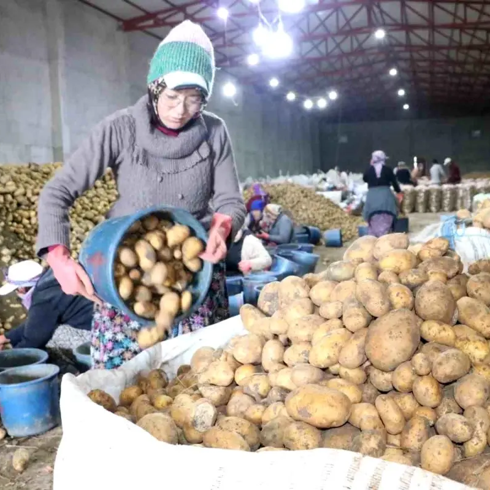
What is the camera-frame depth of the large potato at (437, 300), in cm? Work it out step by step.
Opposite edges: (435, 280), (435, 320)
Actual size across the view ≈ 9.9 cm
Size in the image = 320 − 280 = 40 px
Focal length ≈ 520 px
Depth = focal length × actual size ÷ size in the image = 520 × 9.9 ÷ 40 = 128.7 cm
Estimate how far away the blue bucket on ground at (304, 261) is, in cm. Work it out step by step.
Opposite edges: (291, 258), (319, 258)
Actual size across the view ≈ 28.5 cm
Size in the image = 319 − 291 = 28 px
Depth = focal length × actual size ÷ size in the image = 520 × 28.5 ÷ 28 = 529.3 cm
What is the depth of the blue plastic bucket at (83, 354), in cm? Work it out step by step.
Opposite edges: (88, 342), (88, 369)
Actual size across the view ≈ 16.4 cm
Size in the image = 369 − 342 = 27 px
Depth = focal length × actual size ÷ size in the image = 520 × 16.4 ÷ 27 = 315.9 cm
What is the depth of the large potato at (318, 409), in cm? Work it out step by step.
Opposite edges: (287, 395), (349, 416)
Actual size across the view ≈ 14.2 cm
Size in the image = √((349 − 287)² + (416 − 395)²) = 65 px
Depth = focal length × actual size ÷ size in the image = 520 × 14.2 ÷ 65 = 113.6 cm
